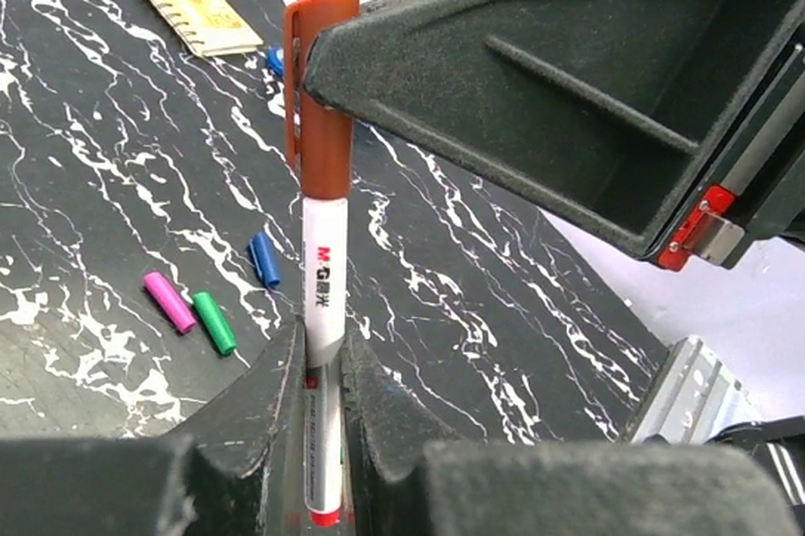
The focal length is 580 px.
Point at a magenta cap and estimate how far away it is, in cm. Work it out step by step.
Position in the image: (157, 286)
Endpoints: (149, 274), (191, 328)
Apparent size = √((191 - 149)² + (328 - 274)²) = 68 px
Real size ≈ 4.3 cm
Distance = focal length · real size / apparent size = 580 · 4.3 / 68 = 36.7 cm
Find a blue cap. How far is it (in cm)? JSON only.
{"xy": [259, 249], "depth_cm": 41.8}
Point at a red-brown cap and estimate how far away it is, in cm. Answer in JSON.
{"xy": [321, 142], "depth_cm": 11.8}
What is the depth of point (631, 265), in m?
0.660
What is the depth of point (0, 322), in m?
0.313
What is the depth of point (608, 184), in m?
0.132
